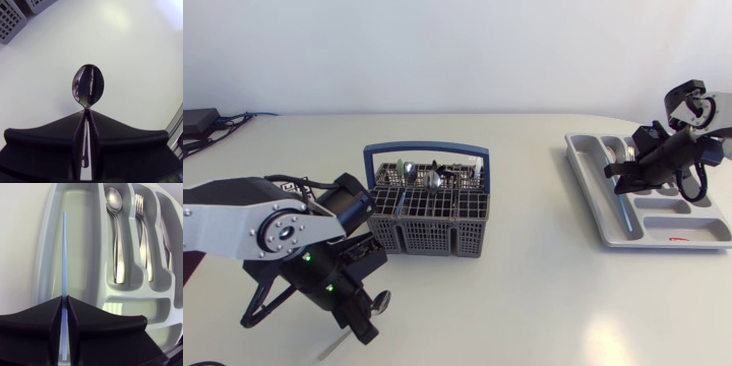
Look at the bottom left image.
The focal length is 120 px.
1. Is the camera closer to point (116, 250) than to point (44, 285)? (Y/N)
N
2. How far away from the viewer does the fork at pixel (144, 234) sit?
About 211 millimeters
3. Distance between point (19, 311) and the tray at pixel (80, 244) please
About 159 millimeters
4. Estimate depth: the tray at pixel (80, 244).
About 196 millimeters
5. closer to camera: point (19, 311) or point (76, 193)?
Point (19, 311)
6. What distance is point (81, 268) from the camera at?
About 189 millimeters
